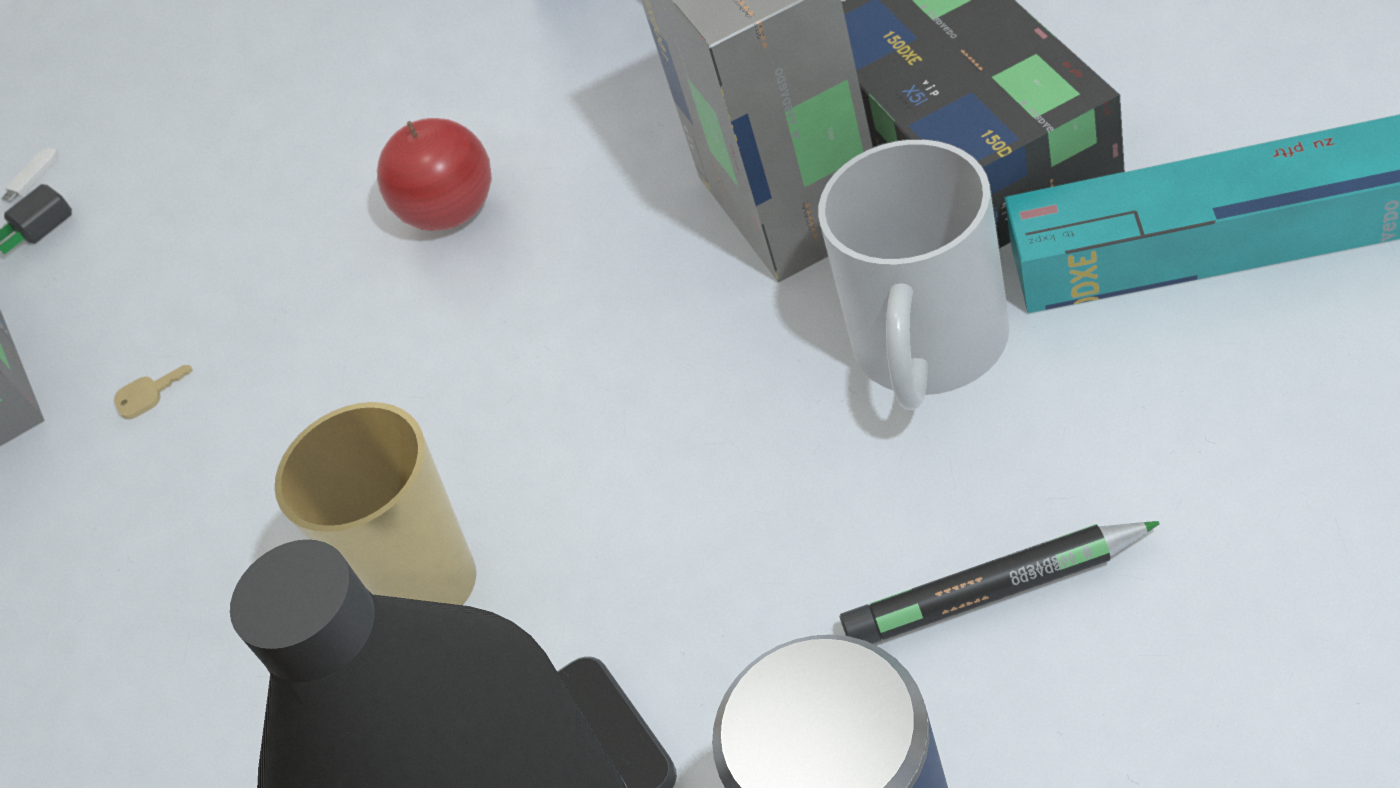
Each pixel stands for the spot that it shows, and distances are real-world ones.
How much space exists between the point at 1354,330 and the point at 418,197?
0.469m

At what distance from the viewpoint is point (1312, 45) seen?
0.868 meters

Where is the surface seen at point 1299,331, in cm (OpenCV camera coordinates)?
(26.9, -2.8, 76.0)

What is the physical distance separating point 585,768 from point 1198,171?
459 millimetres

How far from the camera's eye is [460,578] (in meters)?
0.764

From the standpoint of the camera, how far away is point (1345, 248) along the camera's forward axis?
0.780m

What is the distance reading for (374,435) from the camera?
747 millimetres

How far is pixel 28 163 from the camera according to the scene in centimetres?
105.8

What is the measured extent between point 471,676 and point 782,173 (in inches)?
16.63

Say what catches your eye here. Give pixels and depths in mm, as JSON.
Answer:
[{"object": "box", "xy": [985, 92], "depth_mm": 817}, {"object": "plug", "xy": [34, 217], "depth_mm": 1004}]

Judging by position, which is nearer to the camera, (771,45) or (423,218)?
(771,45)

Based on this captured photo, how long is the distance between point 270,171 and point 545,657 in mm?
614

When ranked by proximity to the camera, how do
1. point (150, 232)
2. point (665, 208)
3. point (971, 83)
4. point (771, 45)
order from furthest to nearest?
point (150, 232) > point (665, 208) > point (971, 83) > point (771, 45)

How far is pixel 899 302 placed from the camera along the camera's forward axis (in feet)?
2.362

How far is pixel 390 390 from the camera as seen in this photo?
870 mm

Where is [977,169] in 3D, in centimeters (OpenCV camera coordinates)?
(12.1, -9.8, 74.2)

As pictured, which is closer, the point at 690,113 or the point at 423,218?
the point at 690,113

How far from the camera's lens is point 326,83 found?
1045 millimetres
